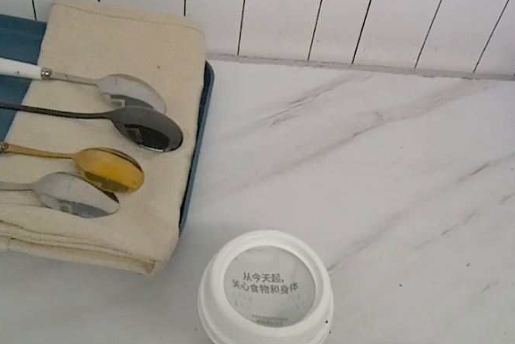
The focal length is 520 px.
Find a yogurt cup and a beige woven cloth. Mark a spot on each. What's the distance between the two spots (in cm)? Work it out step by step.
Yogurt cup: pixel (267, 286), depth ≈ 28.0 cm
Beige woven cloth: pixel (97, 38), depth ≈ 44.8 cm
Difference across the image ≈ 23.0 cm
Depth difference = 44.8 − 28.0 = 16.8 cm
Distance = √(difference across the image² + depth difference²) = √(23.0² + 16.8²) = 28.5 cm
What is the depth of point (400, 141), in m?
0.482
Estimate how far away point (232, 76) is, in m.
0.494
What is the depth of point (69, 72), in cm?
42.8
